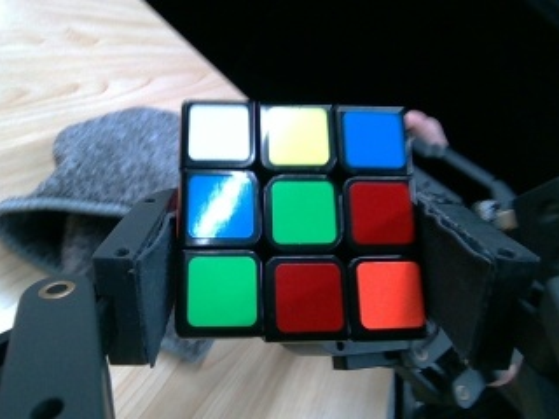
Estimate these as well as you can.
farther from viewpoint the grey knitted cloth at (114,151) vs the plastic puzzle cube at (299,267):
the grey knitted cloth
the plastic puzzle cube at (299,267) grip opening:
5.7 cm
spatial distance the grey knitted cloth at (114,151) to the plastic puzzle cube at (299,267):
14.5 cm
